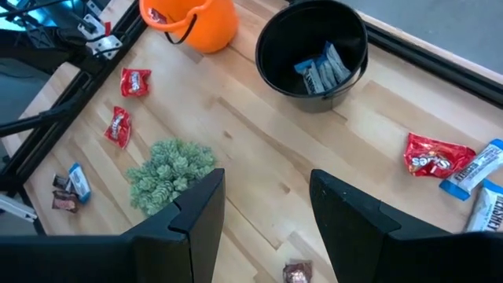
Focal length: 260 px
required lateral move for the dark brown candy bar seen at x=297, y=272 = right
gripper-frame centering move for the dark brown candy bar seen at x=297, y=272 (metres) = right 0.057, down 0.249
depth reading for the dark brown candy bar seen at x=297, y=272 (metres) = 0.363
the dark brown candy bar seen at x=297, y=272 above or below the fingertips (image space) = below
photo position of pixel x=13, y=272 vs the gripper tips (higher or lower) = lower
